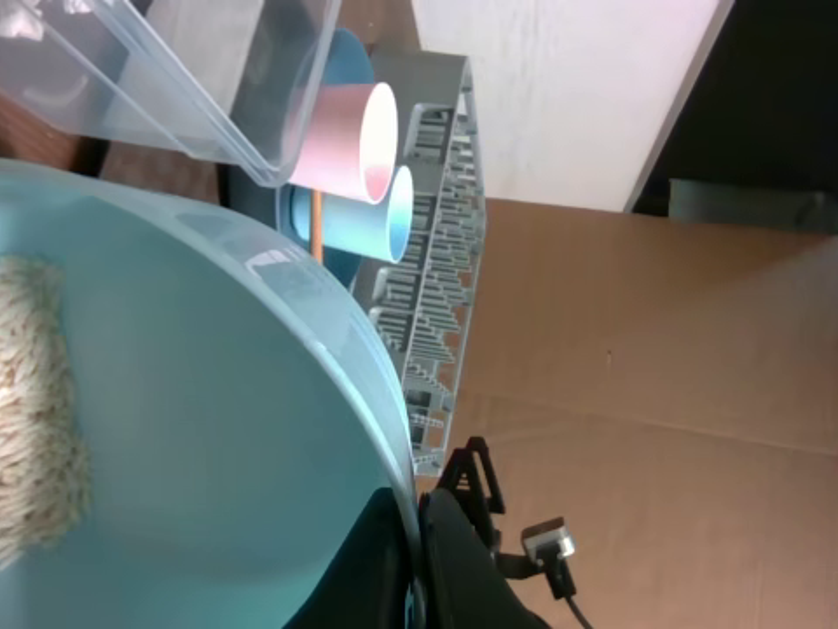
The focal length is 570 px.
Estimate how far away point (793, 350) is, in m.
1.015
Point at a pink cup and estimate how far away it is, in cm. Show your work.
Pixel: (350, 151)
Edge pixels: (336, 195), (364, 85)
Apparent size = √((364 - 336)² + (195 - 85)²) = 114 px
Real size ≈ 6.9 cm
Distance = focal length · real size / apparent size = 570 · 6.9 / 114 = 34.5 cm
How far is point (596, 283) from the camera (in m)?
1.092
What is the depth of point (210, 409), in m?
0.135
